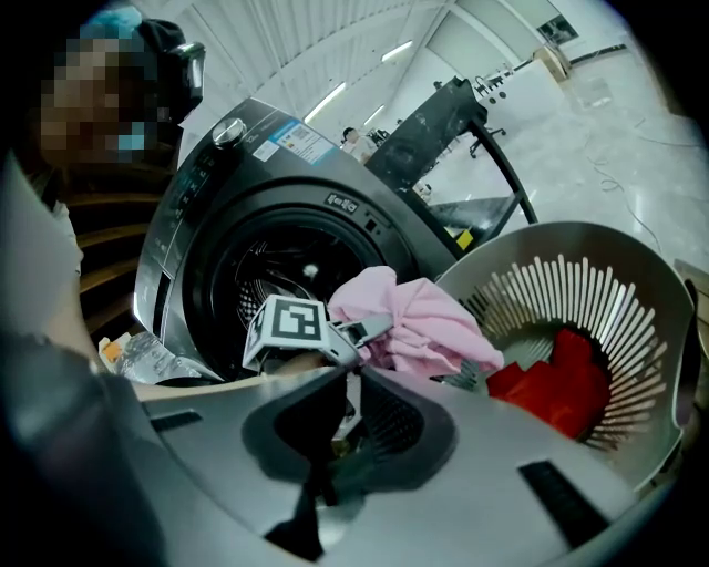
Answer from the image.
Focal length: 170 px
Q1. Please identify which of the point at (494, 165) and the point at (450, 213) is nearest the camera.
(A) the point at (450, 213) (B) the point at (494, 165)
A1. A

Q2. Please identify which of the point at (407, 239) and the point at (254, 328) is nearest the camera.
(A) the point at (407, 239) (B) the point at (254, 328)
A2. B

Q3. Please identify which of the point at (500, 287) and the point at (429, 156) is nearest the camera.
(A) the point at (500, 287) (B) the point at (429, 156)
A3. A

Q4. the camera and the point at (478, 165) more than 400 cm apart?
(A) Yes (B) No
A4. B

